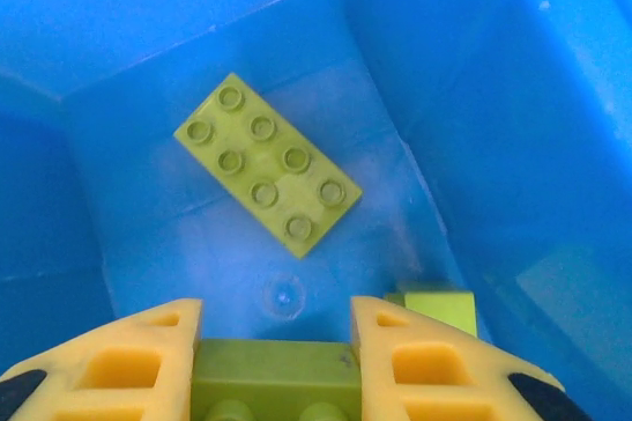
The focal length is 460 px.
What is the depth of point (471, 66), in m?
0.09
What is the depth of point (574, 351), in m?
0.09
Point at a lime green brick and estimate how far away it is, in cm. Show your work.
Pixel: (251, 148)
Endpoints: (202, 103), (332, 226)
Span in pixels = sqrt((332 - 202)**2 + (226 - 103)**2) = 179 px
Real span ~ 6.3 cm
Distance = focal length * real span / span in pixels = 460 * 6.3 / 179 = 16.2 cm
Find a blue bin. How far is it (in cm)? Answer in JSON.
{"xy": [432, 23], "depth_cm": 10.0}
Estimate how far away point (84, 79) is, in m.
0.18
